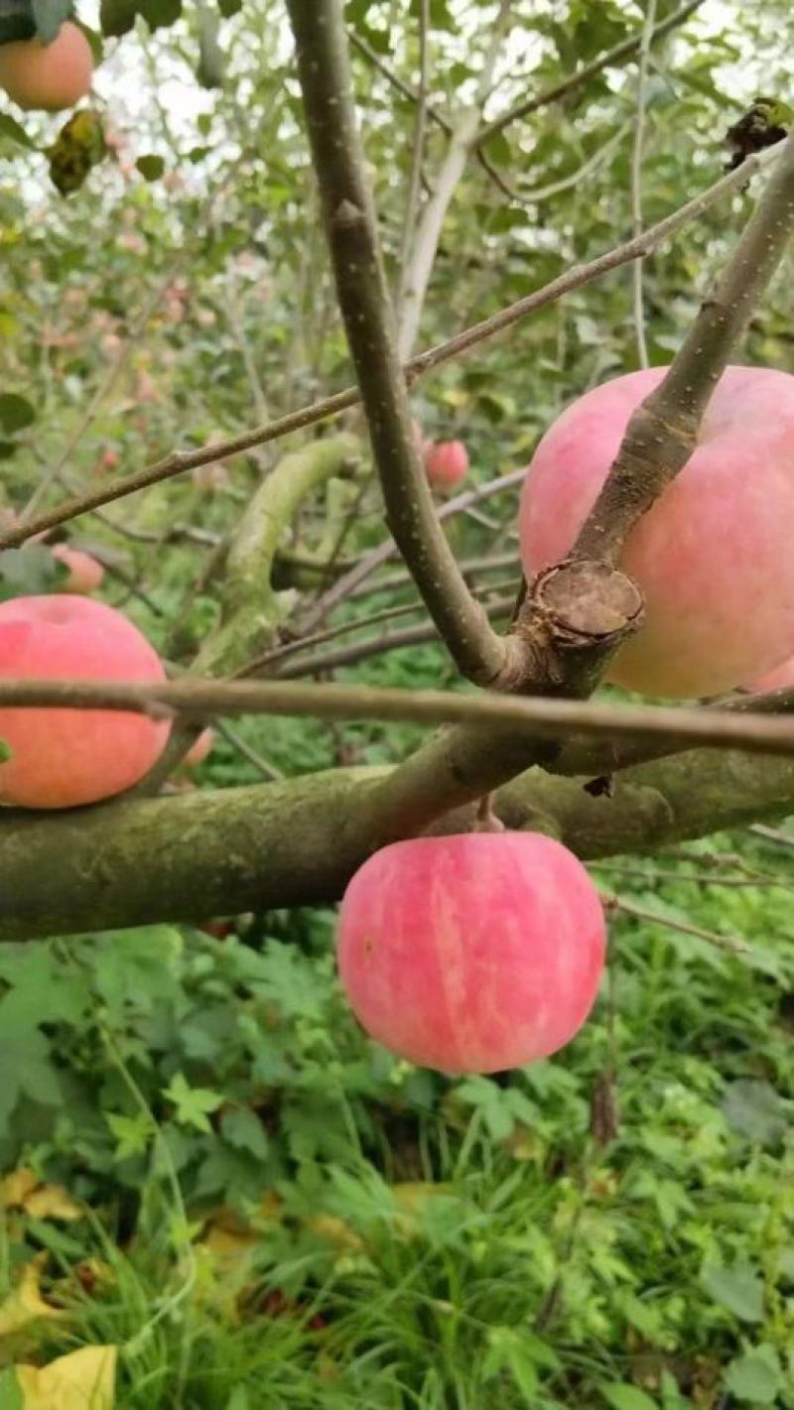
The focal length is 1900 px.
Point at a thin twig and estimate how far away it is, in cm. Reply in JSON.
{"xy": [677, 925], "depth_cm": 68.5}
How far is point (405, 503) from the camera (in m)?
0.403
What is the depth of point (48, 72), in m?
0.712
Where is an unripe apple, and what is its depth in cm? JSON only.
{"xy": [472, 948], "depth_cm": 57.5}
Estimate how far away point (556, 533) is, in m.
0.479
